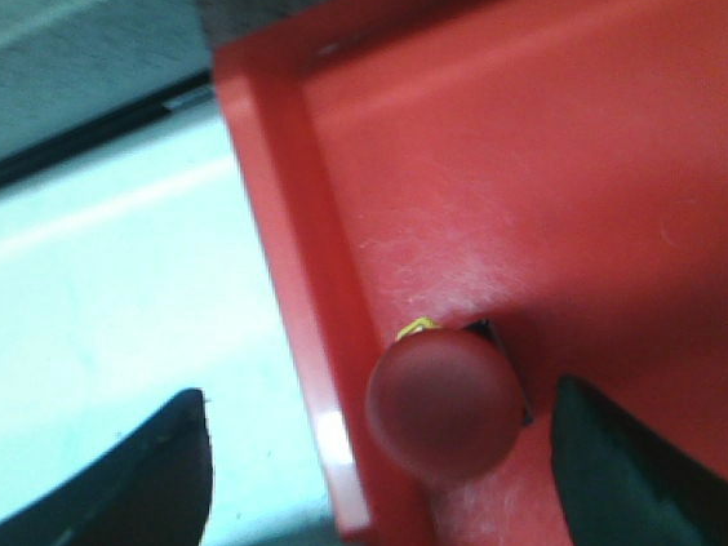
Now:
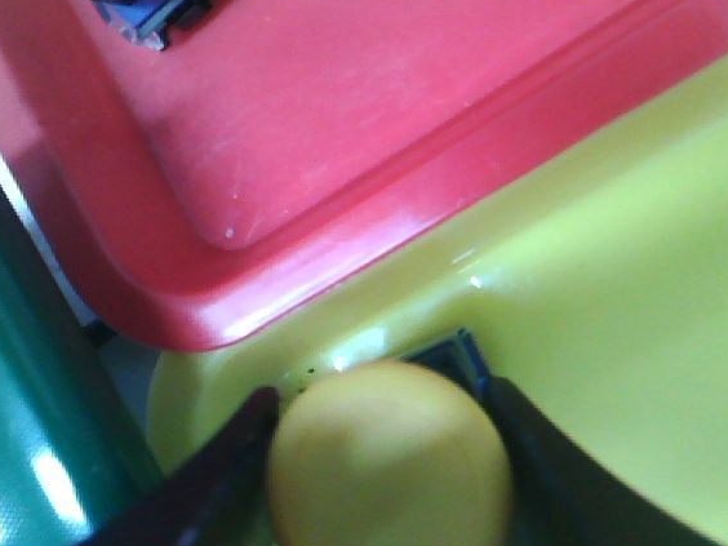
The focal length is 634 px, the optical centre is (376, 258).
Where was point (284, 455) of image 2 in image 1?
moved
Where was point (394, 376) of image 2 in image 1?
moved
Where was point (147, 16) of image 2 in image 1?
hidden
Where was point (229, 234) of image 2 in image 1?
out of view
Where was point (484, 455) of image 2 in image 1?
moved
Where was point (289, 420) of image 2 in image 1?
moved
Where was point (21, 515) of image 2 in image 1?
out of view
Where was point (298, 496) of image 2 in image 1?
moved
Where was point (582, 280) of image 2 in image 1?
out of view
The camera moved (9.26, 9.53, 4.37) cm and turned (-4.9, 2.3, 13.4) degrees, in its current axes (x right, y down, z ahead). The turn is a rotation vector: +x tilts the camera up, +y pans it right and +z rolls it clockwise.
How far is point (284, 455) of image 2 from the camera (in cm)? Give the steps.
Match in image 1: it moved, so can't triangulate
Estimated depth ~ 9.3 cm
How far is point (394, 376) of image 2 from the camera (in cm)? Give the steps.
Match in image 1: it moved, so can't triangulate
Estimated depth ~ 9.4 cm
